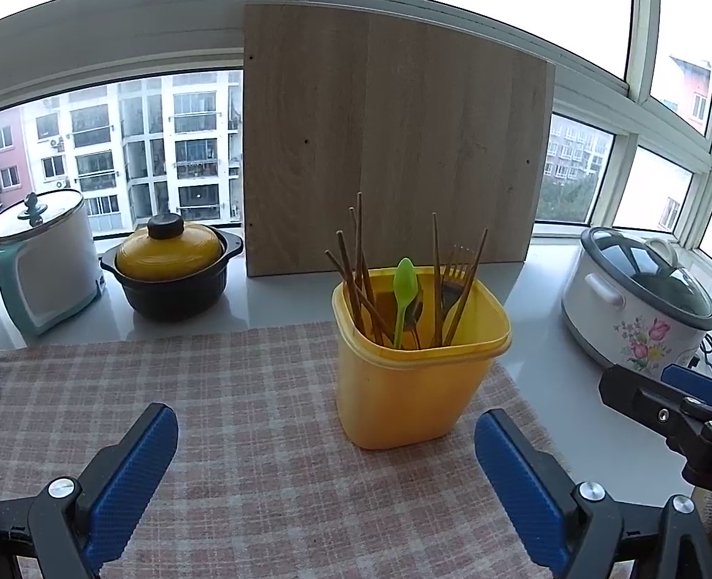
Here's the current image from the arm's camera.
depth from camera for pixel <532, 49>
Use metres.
0.603m.
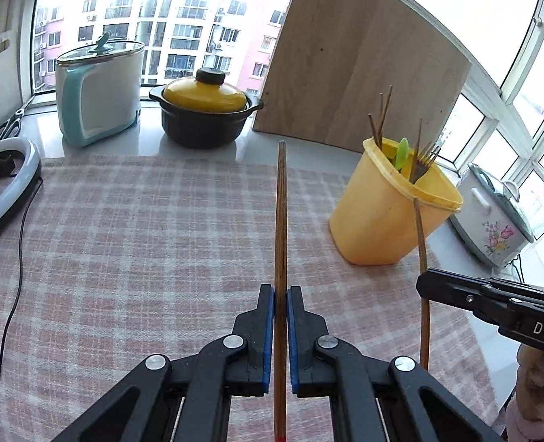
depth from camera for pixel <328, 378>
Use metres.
0.064m.
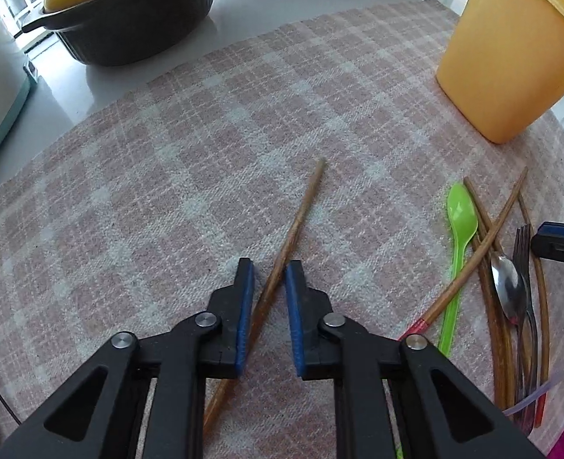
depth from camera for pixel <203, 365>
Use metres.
0.069m.
